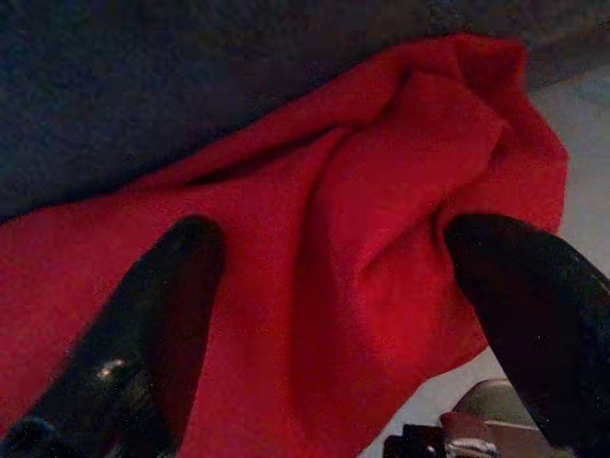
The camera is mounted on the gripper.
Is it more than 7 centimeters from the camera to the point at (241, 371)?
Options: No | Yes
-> Yes
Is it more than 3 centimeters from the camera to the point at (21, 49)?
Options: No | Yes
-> Yes
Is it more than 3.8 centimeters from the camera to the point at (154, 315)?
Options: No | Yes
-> Yes
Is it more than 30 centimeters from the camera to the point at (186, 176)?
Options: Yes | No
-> No
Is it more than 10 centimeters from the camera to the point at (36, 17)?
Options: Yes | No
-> No
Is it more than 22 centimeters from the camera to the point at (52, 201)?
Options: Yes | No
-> No
